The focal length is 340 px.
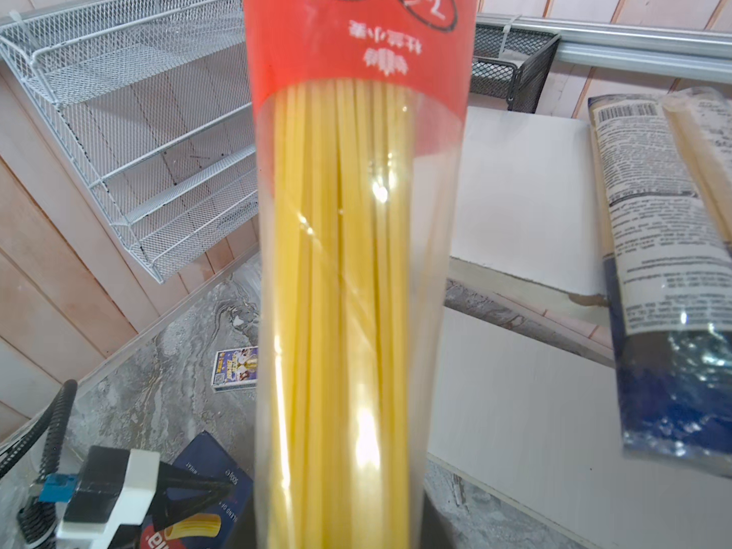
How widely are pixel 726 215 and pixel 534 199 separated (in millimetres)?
84

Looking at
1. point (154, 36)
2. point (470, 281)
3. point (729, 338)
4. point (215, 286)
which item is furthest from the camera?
point (215, 286)

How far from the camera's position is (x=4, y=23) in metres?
0.31

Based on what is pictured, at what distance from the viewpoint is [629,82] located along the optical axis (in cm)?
39.8

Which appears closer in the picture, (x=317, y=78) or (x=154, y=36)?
(x=317, y=78)

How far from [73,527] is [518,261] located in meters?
0.30

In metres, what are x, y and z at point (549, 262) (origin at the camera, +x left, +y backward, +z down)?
(-0.099, -0.200, -0.007)

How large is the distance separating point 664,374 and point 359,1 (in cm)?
15.5

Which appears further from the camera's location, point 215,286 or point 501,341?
point 215,286

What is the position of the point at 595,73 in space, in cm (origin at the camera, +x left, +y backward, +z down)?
(-25.7, -40.9, -21.4)

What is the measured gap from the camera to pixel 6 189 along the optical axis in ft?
1.26

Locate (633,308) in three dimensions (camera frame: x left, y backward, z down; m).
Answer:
(-0.112, -0.160, 0.013)

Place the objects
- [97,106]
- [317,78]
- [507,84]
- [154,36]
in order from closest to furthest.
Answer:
1. [317,78]
2. [507,84]
3. [154,36]
4. [97,106]

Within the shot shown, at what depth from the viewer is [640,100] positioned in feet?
0.91

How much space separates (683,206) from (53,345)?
76.0 centimetres

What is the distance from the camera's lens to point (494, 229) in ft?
0.72

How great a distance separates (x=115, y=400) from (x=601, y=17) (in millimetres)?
789

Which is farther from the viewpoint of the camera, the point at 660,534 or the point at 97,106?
the point at 97,106

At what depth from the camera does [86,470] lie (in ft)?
0.64

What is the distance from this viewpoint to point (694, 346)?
139 mm

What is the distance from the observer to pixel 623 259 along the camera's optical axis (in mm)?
179

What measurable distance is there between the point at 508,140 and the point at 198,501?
40.1cm

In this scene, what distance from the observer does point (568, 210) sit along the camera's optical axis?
0.23m
